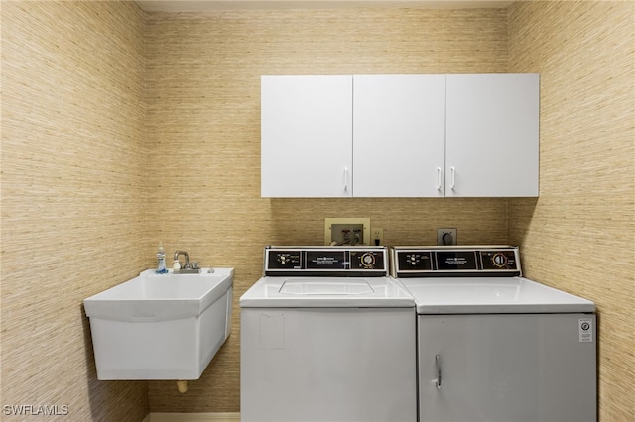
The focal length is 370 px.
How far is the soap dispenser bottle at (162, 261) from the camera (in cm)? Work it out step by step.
Edge pixels: (162, 244), (160, 274)
True size ≈ 17.7 cm
Size in the image = sqrt((162 - 160)^2 + (274 - 244)^2) = 30 px
Distance from the camera = focal length * true size / size in the image = 370 * 17.7 / 30 = 218.3 cm
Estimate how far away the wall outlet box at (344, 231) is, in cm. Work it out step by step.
Edge pixels: (324, 231), (370, 231)
True size ≈ 28.5 cm
Size in the image = 370 - 324 = 46 px
Distance from the camera = focal length * true size / size in the image = 370 * 28.5 / 46 = 229.2 cm
